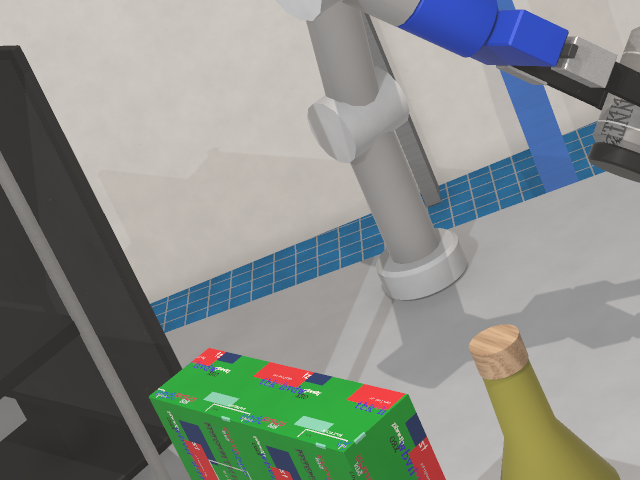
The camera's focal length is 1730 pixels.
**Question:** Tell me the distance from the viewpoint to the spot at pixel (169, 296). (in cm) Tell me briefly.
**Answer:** It's about 376 cm away.

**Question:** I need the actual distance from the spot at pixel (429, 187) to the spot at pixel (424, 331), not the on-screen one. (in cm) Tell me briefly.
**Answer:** That's roughly 197 cm.

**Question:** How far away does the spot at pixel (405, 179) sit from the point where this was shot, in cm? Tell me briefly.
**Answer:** It's roughly 169 cm from the lens.

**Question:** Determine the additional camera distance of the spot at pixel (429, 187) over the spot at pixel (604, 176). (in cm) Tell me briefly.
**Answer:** About 182 cm further away.

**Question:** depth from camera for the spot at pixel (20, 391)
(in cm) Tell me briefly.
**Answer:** The camera is 165 cm from the spot at pixel (20, 391).

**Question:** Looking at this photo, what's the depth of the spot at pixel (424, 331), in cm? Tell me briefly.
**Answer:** Maybe 166 cm.

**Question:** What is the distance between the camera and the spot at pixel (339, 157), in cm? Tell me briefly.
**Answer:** Roughly 167 cm.

